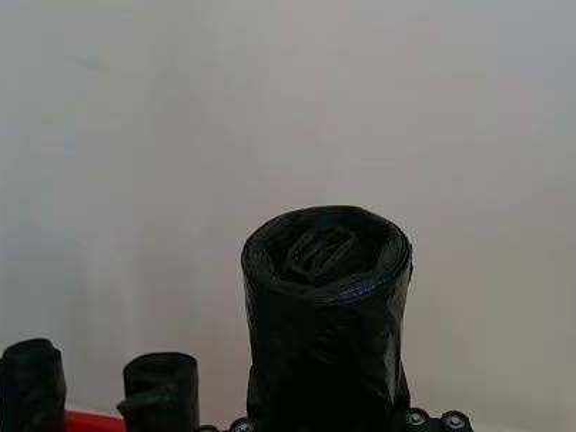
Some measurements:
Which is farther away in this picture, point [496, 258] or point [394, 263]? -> point [496, 258]
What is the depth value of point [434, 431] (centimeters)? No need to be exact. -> 14
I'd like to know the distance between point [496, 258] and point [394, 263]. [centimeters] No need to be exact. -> 34
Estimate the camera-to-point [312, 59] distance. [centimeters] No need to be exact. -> 44
